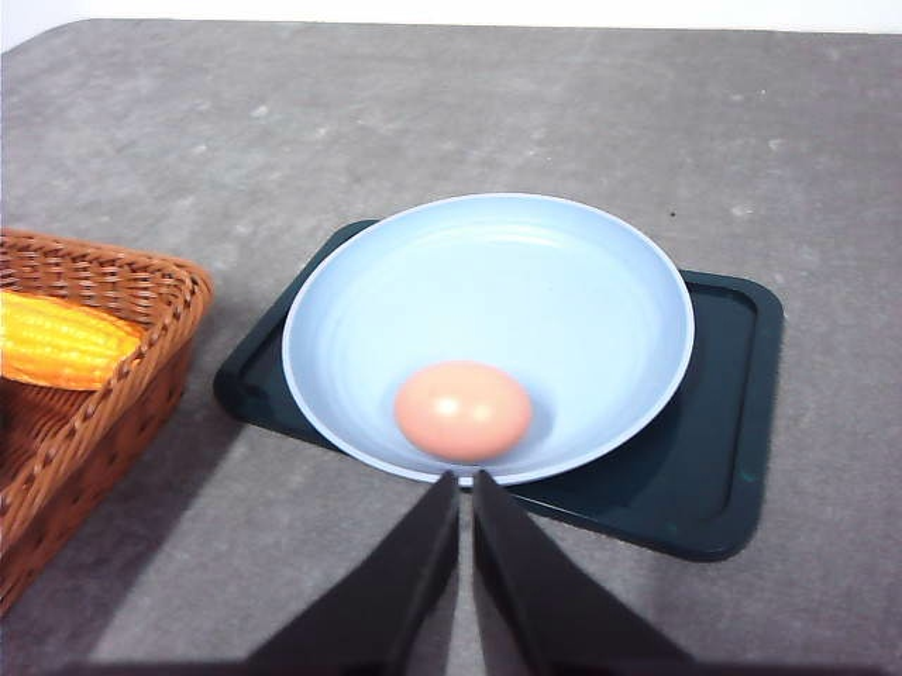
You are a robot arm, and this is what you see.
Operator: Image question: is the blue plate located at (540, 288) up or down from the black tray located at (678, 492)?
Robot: up
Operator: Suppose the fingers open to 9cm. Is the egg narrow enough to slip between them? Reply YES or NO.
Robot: YES
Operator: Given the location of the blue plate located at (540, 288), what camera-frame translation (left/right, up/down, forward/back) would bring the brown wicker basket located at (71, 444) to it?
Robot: right: 19.1cm, up: 6.8cm, forward: 10.9cm
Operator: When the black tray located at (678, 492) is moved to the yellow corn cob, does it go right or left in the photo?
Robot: left
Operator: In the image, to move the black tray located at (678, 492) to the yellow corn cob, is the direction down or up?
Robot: up
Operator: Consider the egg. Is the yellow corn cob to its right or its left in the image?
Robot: left
